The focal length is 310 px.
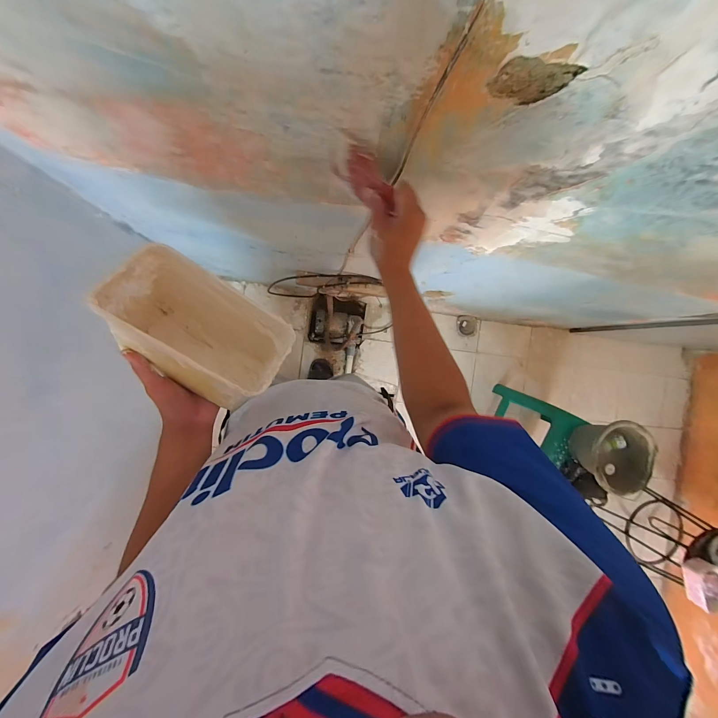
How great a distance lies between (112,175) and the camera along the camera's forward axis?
0.58 meters

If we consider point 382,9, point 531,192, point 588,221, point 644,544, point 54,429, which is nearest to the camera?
point 382,9

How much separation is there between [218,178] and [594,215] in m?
0.64

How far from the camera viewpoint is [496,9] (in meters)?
0.23

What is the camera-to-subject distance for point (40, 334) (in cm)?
64.9

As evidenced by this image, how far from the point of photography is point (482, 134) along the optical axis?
361 mm

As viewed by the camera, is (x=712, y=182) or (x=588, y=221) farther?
(x=588, y=221)

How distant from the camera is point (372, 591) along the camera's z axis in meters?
0.17

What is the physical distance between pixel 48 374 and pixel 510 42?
97.1 cm

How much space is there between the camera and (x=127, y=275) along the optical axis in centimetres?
33.5

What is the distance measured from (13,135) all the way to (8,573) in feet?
2.75

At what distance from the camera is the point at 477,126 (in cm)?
34.8

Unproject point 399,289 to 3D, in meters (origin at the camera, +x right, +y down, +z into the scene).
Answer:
(0.061, -0.104, 0.460)

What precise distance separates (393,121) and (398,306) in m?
0.23

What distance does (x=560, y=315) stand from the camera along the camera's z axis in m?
1.48

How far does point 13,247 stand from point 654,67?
944 mm

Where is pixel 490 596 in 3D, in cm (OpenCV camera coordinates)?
(7.6, 13.6, 17.6)

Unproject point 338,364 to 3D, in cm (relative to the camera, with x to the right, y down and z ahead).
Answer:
(-10.0, 3.0, 152.6)

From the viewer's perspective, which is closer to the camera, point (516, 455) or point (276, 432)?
point (516, 455)

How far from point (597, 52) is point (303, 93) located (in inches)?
10.72

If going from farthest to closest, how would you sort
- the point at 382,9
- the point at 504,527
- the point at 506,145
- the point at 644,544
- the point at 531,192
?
1. the point at 644,544
2. the point at 531,192
3. the point at 506,145
4. the point at 382,9
5. the point at 504,527

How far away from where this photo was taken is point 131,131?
1.417 feet

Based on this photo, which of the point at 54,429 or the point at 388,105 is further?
the point at 54,429
